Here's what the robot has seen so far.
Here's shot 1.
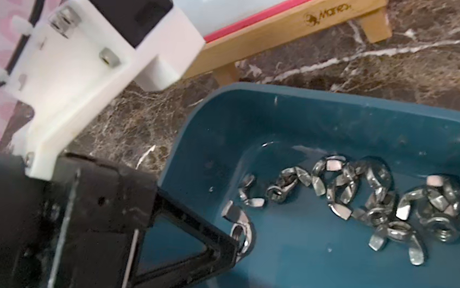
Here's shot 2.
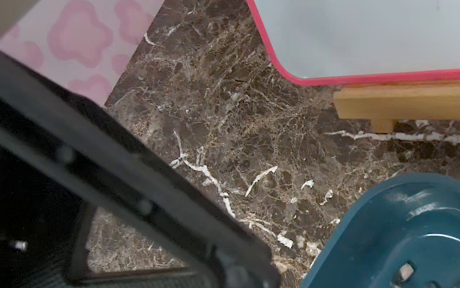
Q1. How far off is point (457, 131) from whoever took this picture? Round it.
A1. Point (457, 131) sits about 24cm away.

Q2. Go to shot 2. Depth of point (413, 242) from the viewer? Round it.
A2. About 23cm.

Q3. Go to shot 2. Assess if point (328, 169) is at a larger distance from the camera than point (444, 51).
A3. yes

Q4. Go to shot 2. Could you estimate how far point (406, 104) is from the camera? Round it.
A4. 22cm from the camera.

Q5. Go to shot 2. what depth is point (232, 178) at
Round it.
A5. Point (232, 178) sits about 38cm away.

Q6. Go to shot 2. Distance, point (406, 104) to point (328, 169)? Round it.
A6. Approximately 10cm.

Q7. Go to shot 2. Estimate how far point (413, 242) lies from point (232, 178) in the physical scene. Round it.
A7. I'd say 20cm.

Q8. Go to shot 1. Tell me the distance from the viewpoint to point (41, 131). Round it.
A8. Somewhere near 15cm.

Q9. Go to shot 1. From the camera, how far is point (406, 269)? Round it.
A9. Looks like 21cm.

